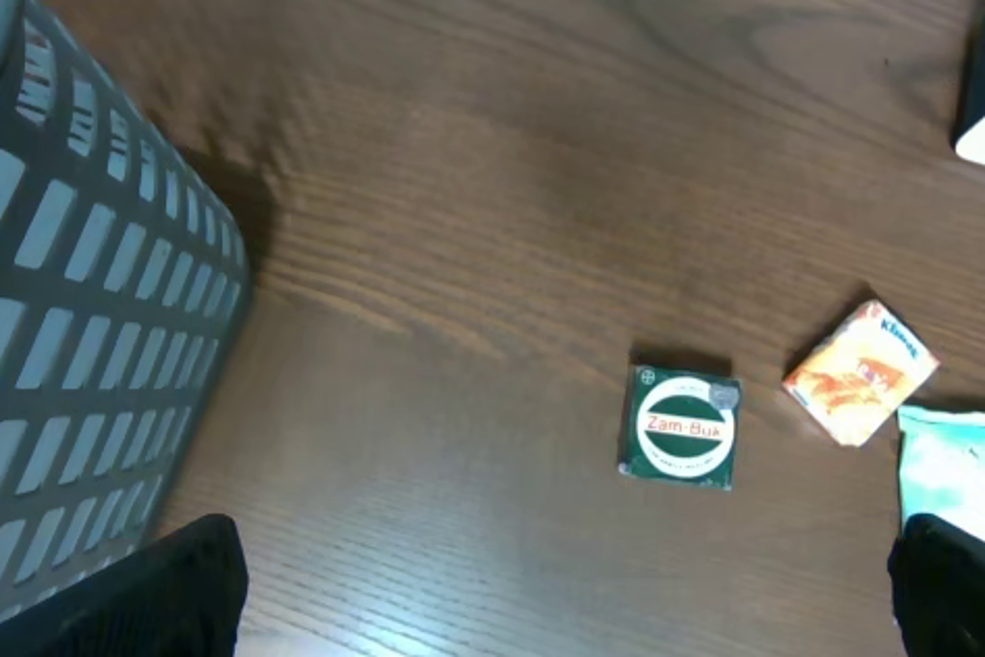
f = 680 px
Is the grey basket at <69, 273> left or right of the robot hand?
(A) right
(B) left
(B)
Could you tell me how far to the left or right the orange packet at <869, 366> is from the fingers?
(A) right: 18 cm
(B) left: 18 cm
(A)
How much does the wrist need to advance for the fingertips to be even with the grey basket at <69, 273>?
(A) 2 cm
(B) 6 cm
(C) 3 cm
(D) 13 cm
(D)
how much further does the gripper need to advance to be level with the orange packet at <869, 366>
(A) 4 cm
(B) 8 cm
(C) 14 cm
(D) 27 cm
(D)
